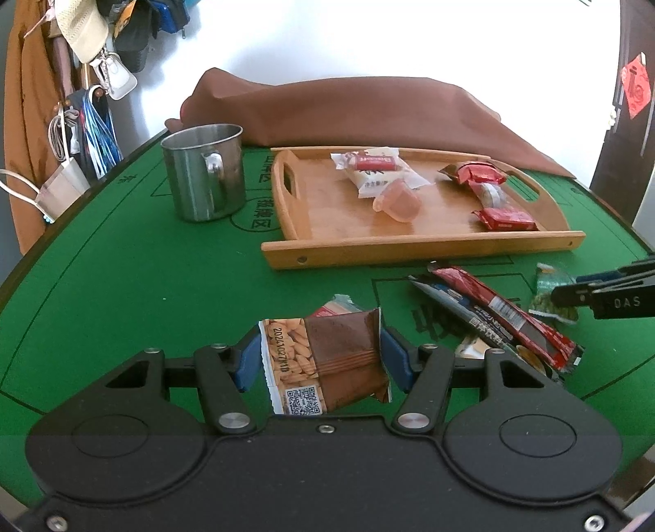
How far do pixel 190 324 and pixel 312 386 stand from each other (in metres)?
0.120

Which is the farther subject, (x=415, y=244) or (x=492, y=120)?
(x=492, y=120)

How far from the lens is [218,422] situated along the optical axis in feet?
0.190

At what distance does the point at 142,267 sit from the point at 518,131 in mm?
1285

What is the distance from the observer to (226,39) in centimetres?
76.1

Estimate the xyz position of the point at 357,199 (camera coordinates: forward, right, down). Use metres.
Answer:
(0.342, 0.036, -0.068)

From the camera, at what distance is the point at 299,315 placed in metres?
0.219

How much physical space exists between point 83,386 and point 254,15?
1.032 metres

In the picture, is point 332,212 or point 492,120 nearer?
point 332,212

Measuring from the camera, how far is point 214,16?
0.706 metres

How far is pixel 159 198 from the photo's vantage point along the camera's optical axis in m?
0.361

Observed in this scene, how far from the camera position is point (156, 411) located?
5.7 centimetres

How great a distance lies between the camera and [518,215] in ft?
0.997

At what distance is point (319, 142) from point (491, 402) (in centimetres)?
50.9

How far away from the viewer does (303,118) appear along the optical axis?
1.660 feet

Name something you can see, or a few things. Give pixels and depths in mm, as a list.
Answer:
- steel mug (205, 172): 273 mm
- green felt table (123, 287): 230 mm
- brown almond wafer packet (328, 365): 134 mm
- pink jelly cup (398, 201): 291 mm
- wooden tray (410, 246): 251 mm

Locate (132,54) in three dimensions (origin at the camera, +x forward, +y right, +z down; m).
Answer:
(0.504, -0.472, -0.497)

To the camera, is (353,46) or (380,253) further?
(353,46)
